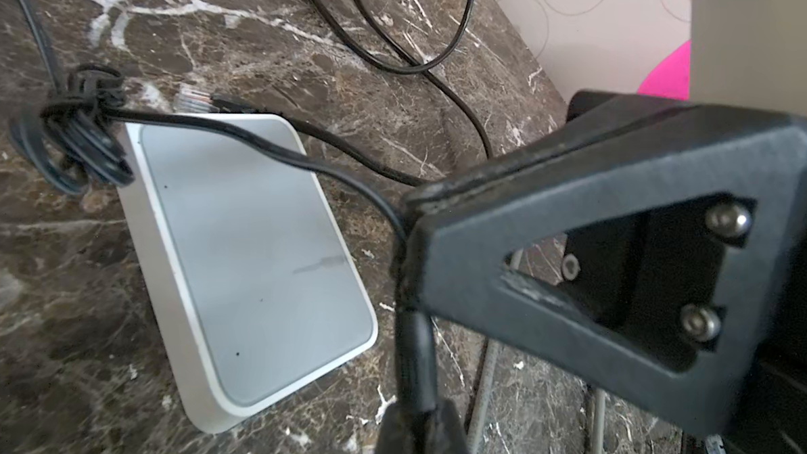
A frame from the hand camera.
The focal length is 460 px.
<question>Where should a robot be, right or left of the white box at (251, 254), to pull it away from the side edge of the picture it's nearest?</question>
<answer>Right</answer>
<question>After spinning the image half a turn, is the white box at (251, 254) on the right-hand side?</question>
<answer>Yes</answer>
